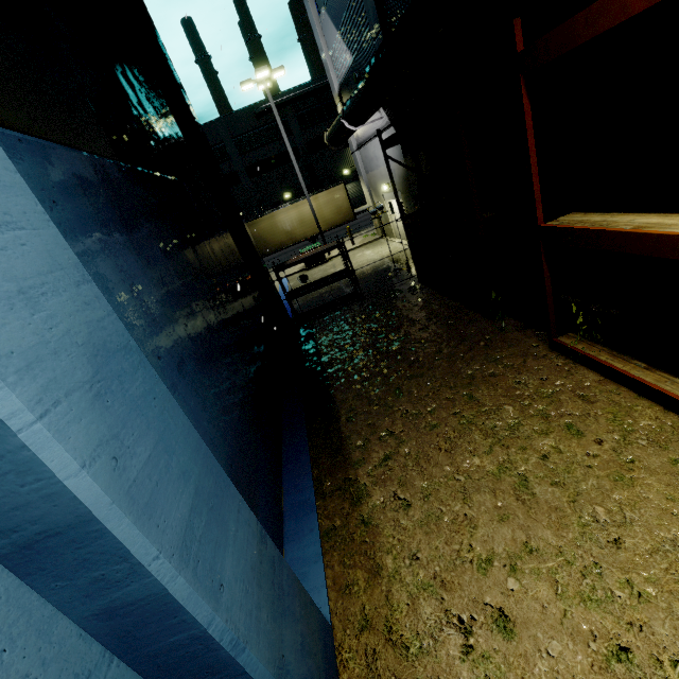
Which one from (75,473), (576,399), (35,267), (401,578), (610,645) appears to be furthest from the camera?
(576,399)

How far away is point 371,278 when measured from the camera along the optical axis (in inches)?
556

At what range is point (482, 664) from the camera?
2846 mm

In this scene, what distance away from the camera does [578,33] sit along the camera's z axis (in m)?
3.48

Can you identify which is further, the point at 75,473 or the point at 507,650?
the point at 507,650

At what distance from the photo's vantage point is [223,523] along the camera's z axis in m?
2.26

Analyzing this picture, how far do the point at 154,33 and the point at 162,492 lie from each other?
37.2 feet

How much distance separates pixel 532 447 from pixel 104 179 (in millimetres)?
6088

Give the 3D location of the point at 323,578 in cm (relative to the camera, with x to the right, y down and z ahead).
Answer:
(-19, 275, 391)

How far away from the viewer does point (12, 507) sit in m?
1.34

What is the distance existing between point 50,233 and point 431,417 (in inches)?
207

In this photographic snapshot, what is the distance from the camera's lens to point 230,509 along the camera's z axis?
2432 millimetres

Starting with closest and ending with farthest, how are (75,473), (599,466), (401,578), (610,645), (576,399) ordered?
(75,473), (610,645), (401,578), (599,466), (576,399)

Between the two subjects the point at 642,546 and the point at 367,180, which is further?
the point at 367,180

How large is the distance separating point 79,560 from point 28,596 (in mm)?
257

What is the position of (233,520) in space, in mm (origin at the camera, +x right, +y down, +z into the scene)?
(-751, 1286, 2414)

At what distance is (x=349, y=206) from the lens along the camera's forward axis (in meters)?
24.9

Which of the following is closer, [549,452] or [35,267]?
[35,267]

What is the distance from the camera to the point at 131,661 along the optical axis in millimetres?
1766

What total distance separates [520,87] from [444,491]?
535 cm

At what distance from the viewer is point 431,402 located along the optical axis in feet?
19.6

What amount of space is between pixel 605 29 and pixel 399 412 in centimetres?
531

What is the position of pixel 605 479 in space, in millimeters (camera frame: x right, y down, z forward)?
(2972, 1560, 3797)
